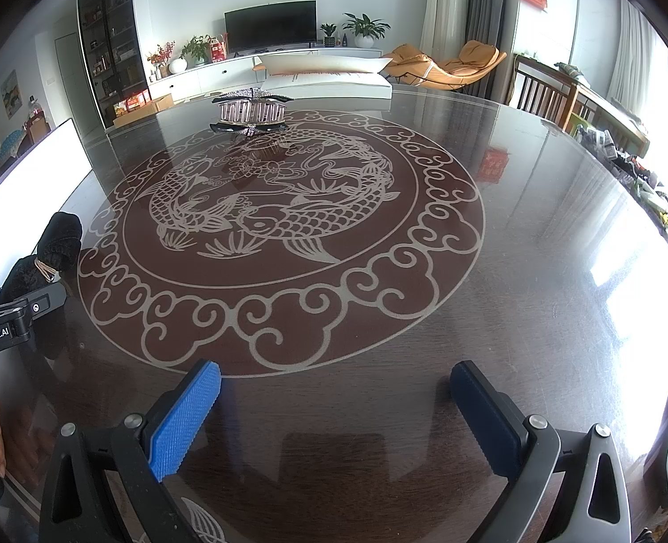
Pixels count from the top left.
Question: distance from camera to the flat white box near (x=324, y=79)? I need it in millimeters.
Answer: It's 348 millimeters away.

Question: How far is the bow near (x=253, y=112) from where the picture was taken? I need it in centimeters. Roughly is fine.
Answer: 24 centimeters or so.

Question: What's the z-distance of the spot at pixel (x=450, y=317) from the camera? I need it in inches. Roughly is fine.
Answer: About 5 inches.

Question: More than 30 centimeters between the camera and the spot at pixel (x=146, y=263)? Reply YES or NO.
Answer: NO

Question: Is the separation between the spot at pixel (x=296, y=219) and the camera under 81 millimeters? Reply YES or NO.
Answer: NO

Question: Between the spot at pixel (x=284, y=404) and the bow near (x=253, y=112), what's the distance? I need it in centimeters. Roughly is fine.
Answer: roughly 27 centimeters

